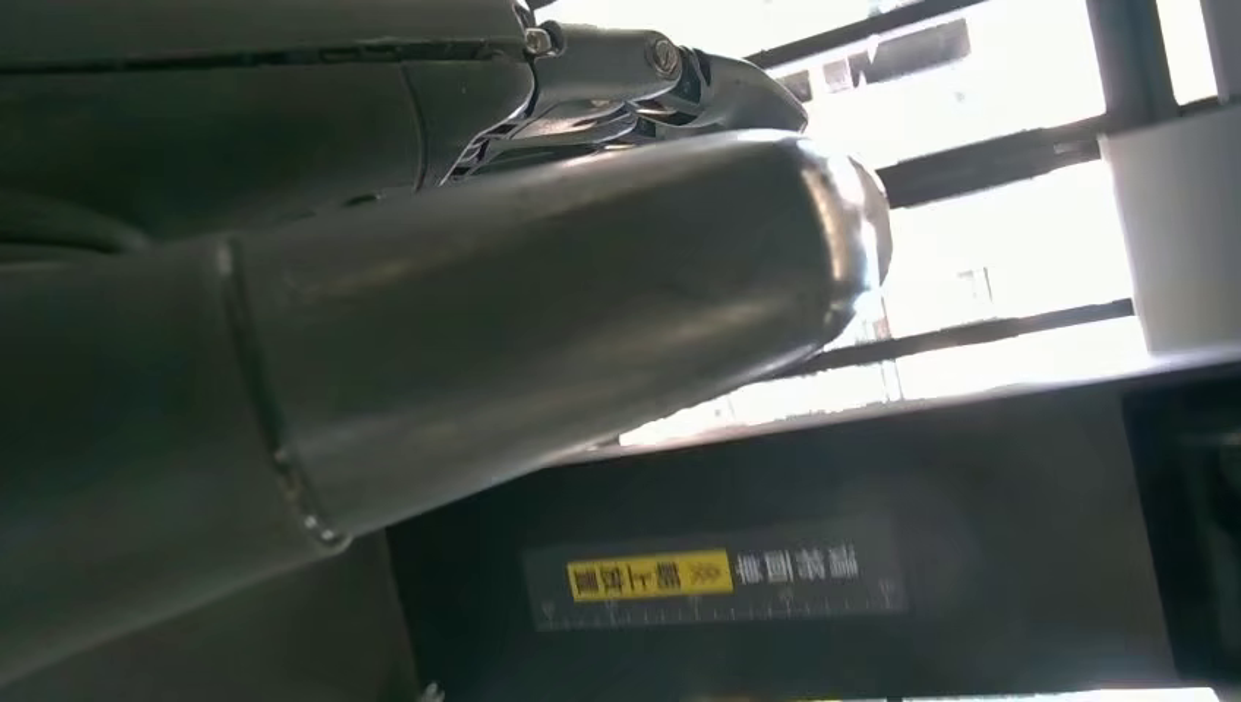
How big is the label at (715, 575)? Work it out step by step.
Actual size ≈ 20.6 cm
Endpoints: (529, 587), (898, 564)
Size in the image = √((898 − 529)² + (587 − 564)²) = 370 px
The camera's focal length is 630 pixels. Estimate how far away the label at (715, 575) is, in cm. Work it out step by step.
Depth = focal length × actual size / size in the image = 630 × 20.6 / 370 = 35.1 cm
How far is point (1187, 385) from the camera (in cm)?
27.0
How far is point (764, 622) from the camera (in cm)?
33.3
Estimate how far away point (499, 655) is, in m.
0.38
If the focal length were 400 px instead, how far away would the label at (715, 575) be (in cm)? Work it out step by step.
Depth = focal length × actual size / size in the image = 400 × 20.6 / 370 = 22.3 cm
